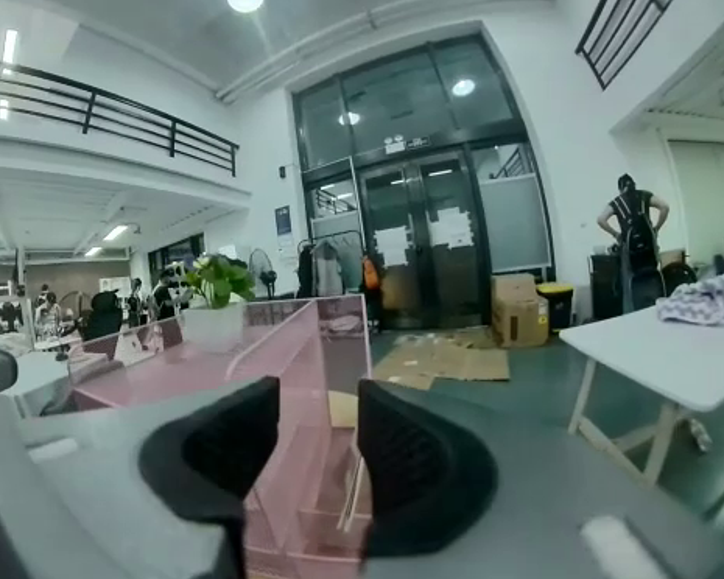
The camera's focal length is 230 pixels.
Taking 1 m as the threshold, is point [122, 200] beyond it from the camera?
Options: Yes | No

Yes

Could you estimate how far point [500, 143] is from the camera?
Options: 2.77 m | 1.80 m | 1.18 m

2.77 m

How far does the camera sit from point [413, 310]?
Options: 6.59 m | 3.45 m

3.45 m

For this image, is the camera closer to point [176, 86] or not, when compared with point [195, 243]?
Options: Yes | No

Yes

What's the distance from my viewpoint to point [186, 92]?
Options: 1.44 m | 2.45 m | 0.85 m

2.45 m

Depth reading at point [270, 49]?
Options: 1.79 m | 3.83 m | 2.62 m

2.62 m

